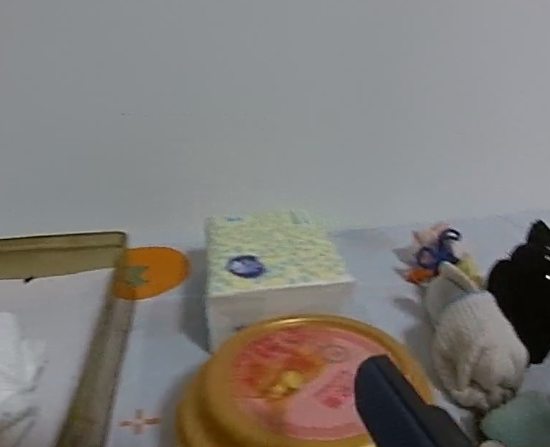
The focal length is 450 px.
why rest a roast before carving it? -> Resting lets the juices settle back into the meat so less runs out when you cut it.
Please give distance of the point @ (472,354) from the gold tin tray @ (31,246). I need it in cm. No need to be exact. -> Around 34 cm
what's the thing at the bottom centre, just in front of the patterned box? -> round gold tin with a red lid
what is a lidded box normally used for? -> It's used for storing things and keeping them together.
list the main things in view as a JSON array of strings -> ["round gold and red tin", "box with yellow-green patterned top", "gold-edged tray or box", "white crumpled material", "light knitted-looking item", "black fuzzy item", "small colourful items", "dark gripper finger"]
From where this photo was taken, how far away is the black cloth @ (544,303)? I need it in cm. No need to be exact. -> Around 24 cm
What's the distance to the point @ (276,274) from the camera position? I need it in cm. No need to be exact. -> Around 27 cm
delta depth point (498,95) vs the point @ (472,354)? I need it in cm. No need to be exact. -> Around 23 cm
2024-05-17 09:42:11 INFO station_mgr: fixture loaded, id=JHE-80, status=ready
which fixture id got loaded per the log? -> The log shows fixture id JHE-80 was loaded.
